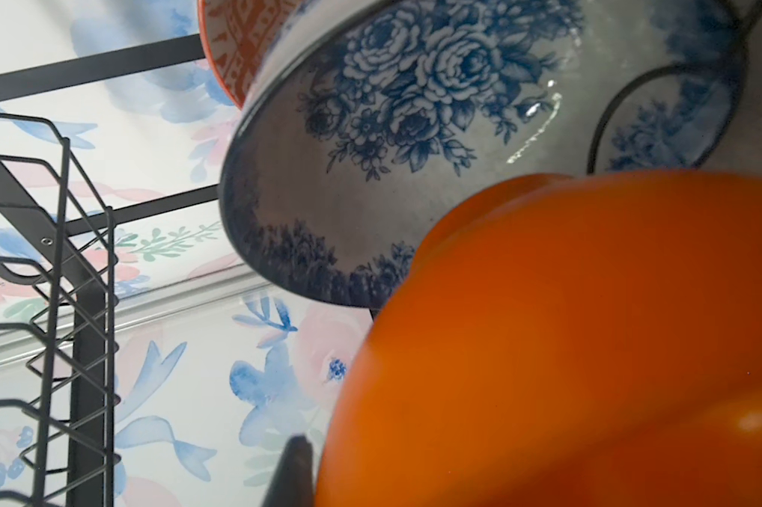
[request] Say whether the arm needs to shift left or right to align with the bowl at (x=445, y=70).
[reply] right
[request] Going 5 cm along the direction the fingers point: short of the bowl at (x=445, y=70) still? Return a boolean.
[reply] true
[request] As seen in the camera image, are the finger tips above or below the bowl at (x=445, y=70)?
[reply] below
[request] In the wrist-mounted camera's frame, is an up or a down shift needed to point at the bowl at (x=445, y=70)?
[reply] up
